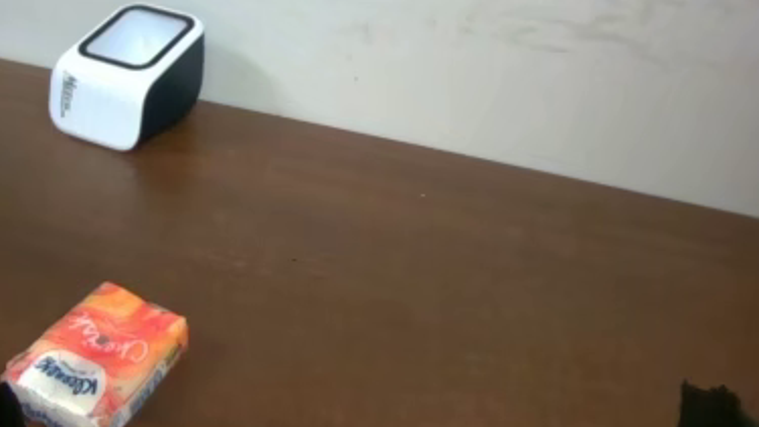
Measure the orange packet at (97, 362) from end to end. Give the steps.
Physical size ≈ 7.5 cm
Edge pixels: (40, 420), (154, 305)
Size in pixels = √((154 - 40)² + (420 - 305)²) = 162 px
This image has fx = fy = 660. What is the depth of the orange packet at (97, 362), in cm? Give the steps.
Depth = focal length · physical size / size in pixels = 660 · 7.5 / 162 = 30.6 cm
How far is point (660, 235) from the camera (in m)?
0.54
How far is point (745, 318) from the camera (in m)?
0.45
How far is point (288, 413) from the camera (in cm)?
32.2
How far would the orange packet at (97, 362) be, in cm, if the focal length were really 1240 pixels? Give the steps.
Depth = focal length · physical size / size in pixels = 1240 · 7.5 / 162 = 57.4 cm
